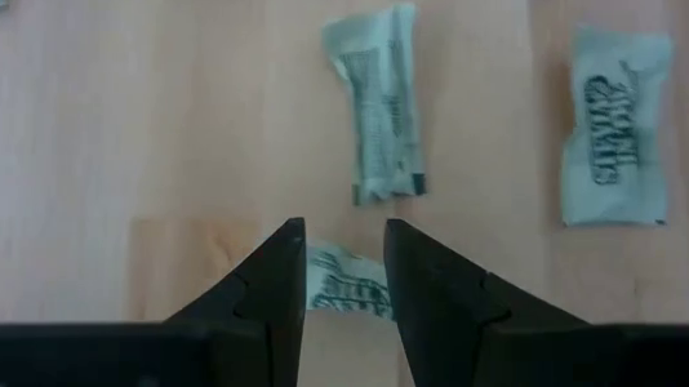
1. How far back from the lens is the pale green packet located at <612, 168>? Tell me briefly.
Maybe 12.4cm.
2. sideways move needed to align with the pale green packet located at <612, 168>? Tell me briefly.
Looks like 8.1cm to the right.
